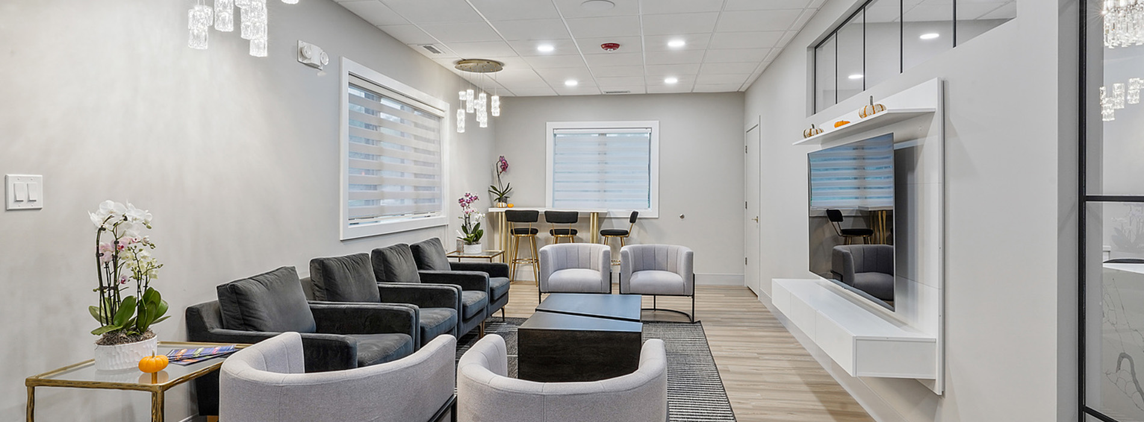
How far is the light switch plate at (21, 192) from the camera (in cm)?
210.4
